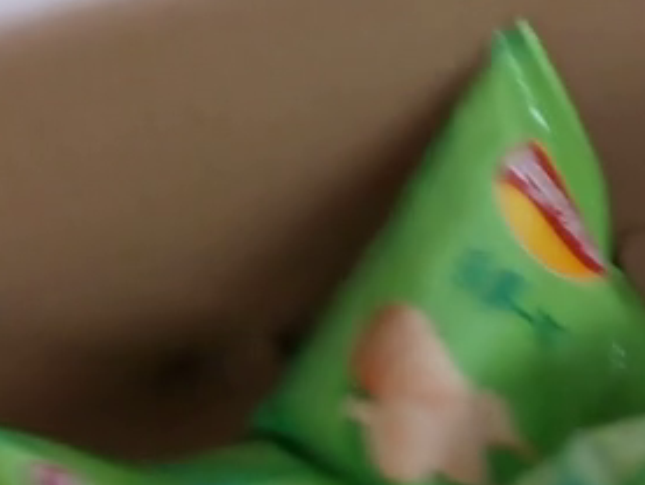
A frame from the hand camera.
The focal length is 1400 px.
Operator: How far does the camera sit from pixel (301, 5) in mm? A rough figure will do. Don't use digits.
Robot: two hundred eighty-eight millimetres
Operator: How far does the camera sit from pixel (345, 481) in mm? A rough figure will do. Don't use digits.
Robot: two hundred ninety-two millimetres
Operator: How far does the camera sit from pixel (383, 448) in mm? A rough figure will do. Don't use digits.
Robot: two hundred eighty millimetres
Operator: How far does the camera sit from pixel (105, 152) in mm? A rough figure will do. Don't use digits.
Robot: three hundred eight millimetres
